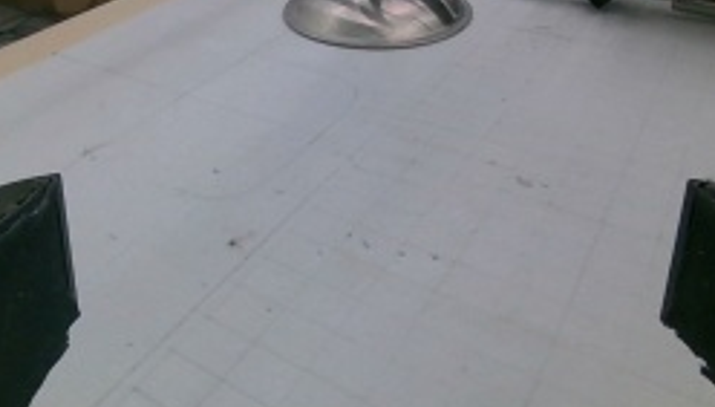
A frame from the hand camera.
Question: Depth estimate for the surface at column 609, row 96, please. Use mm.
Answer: 392 mm.

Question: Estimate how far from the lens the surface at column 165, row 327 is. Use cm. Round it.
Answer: 24 cm.

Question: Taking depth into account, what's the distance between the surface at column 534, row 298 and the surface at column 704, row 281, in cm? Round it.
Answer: 17 cm.

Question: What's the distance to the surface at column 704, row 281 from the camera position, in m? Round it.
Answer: 0.09 m.

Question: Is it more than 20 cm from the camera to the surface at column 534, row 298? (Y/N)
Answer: Y.

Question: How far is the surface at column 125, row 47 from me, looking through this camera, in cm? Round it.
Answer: 44 cm.

